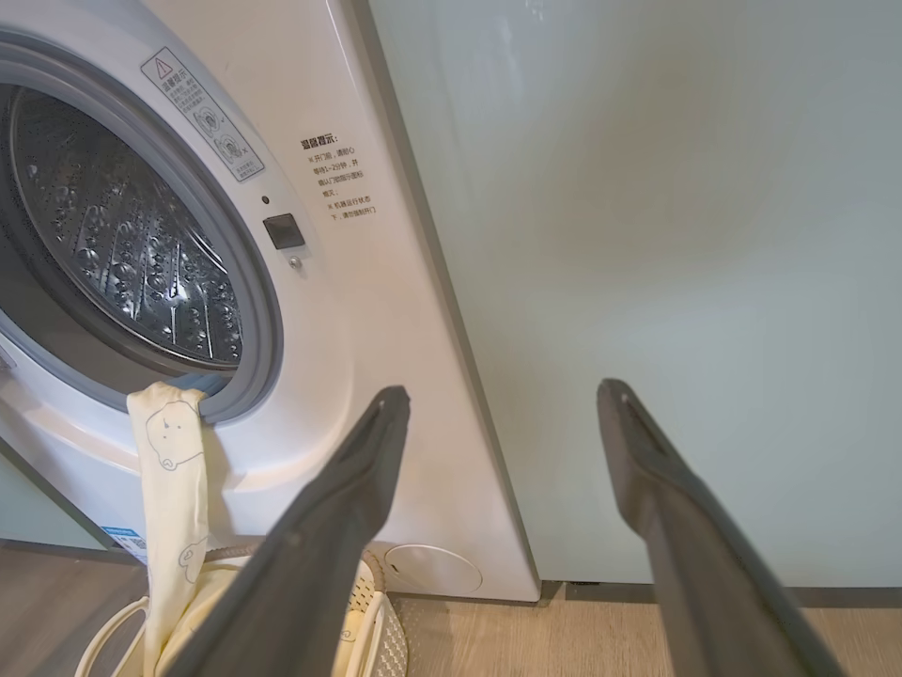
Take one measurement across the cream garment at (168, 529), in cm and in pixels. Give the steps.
Real size ≈ 6.6 cm
Edges: (146, 530), (207, 528)
Size in the image = √((207 - 146)² + (530 - 528)²) = 61 px
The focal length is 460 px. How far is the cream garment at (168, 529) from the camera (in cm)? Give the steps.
Distance from the camera = focal length × real size / size in the image = 460 × 6.6 / 61 = 49.8 cm
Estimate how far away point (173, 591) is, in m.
0.485
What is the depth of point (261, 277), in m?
0.353
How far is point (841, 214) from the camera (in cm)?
23.5
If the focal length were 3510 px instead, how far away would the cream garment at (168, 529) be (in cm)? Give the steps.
Distance from the camera = focal length × real size / size in the image = 3510 × 6.6 / 61 = 379.8 cm
